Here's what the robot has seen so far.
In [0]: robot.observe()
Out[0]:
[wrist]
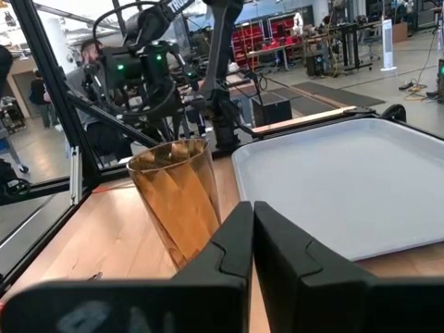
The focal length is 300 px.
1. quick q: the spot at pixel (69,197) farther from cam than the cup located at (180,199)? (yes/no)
yes
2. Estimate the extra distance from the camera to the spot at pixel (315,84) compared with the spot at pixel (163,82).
418.1cm
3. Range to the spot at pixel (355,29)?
485.9cm
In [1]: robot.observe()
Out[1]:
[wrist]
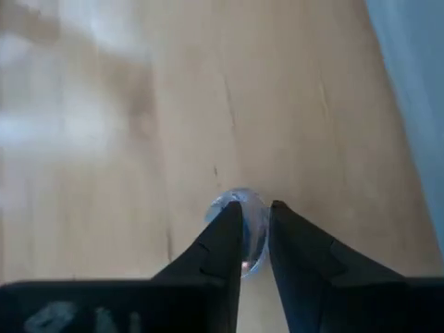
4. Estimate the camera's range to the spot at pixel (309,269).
6.5cm
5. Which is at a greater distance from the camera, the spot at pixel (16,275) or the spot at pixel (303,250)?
the spot at pixel (16,275)
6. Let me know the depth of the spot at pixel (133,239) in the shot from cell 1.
18.3cm
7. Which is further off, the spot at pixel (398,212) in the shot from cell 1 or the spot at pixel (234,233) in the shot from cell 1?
the spot at pixel (398,212) in the shot from cell 1
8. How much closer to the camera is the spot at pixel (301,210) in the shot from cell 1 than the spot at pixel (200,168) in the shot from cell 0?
17.0cm
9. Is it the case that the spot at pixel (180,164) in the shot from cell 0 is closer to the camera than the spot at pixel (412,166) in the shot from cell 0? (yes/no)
yes
